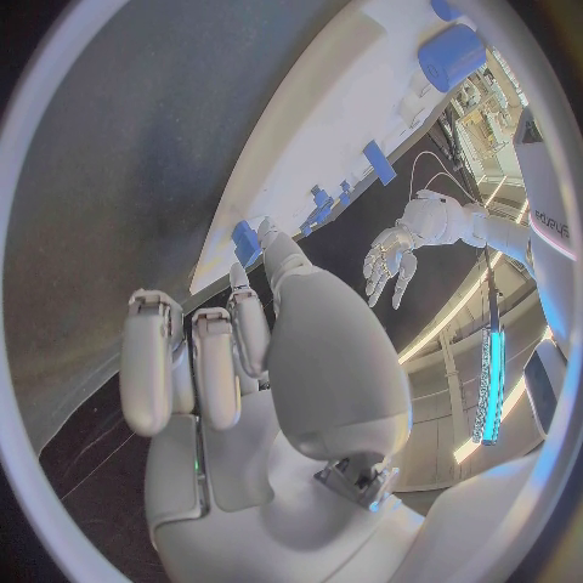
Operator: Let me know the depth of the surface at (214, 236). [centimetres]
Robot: 11.0
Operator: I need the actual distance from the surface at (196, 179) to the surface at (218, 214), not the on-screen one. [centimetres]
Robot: 3.2
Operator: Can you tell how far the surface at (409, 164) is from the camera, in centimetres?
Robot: 55.9
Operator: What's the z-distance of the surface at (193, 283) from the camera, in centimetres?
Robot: 15.2
